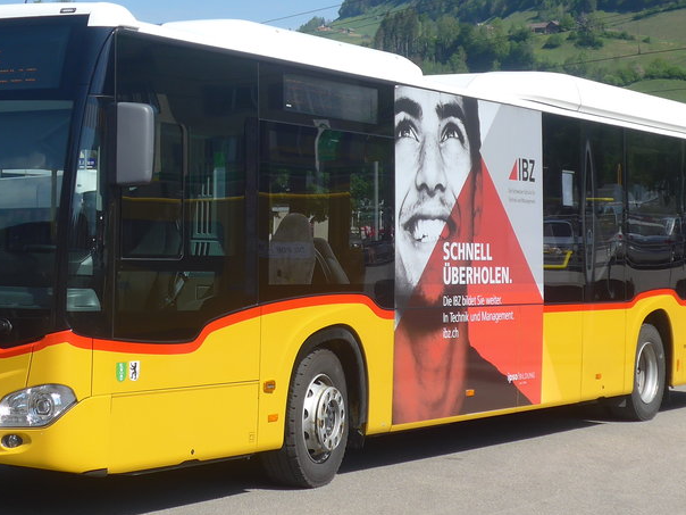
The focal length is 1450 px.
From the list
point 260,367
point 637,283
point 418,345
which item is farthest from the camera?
point 637,283

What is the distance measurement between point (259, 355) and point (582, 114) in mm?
5605

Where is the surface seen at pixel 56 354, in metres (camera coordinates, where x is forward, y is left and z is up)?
(7.71, 1.53, -0.52)

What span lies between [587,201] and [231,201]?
18.3ft

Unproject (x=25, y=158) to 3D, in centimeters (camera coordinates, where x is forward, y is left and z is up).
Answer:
(793, 176, 54)

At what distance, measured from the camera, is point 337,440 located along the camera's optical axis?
10.0 meters

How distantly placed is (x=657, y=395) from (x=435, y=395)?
4729 millimetres

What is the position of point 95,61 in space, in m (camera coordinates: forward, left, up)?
(7.94, 1.37, 1.08)

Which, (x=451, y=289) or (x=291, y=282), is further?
(x=451, y=289)

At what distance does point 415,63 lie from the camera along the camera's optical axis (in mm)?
11461

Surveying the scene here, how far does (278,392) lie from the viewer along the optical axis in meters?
9.36

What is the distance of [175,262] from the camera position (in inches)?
332

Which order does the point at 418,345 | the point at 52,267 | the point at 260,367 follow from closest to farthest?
the point at 52,267 → the point at 260,367 → the point at 418,345

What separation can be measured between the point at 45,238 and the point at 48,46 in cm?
112

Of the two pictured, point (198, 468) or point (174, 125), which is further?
point (198, 468)

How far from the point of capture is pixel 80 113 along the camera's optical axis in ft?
25.8

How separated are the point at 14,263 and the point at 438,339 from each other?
4235 mm

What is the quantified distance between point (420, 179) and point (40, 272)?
401cm

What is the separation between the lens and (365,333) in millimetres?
10230

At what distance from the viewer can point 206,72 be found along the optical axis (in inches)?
347

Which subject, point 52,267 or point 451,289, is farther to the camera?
point 451,289

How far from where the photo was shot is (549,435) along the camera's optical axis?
44.6ft

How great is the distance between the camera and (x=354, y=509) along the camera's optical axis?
909cm
